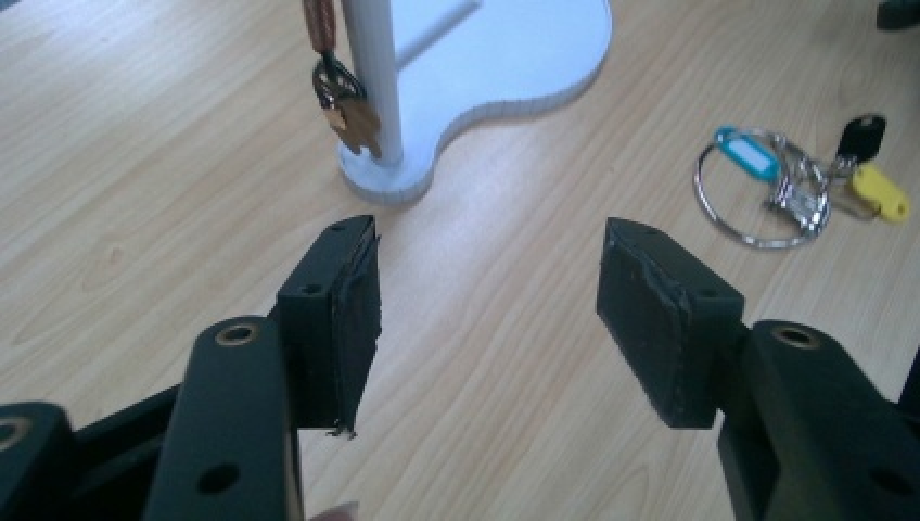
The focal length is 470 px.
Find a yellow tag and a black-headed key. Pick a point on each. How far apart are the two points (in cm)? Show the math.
Yellow tag: at (879, 194), depth ≈ 30.3 cm
Black-headed key: at (862, 131), depth ≈ 32.0 cm
Offset in the image plane ≈ 4.6 cm
Depth offset = 32.0 − 30.3 = 1.7 cm
Distance = √(offset in the image plane² + depth offset²) = √(4.6² + 1.7²) = 4.9 cm
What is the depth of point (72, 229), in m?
0.267
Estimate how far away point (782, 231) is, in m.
0.300
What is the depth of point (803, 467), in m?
0.054
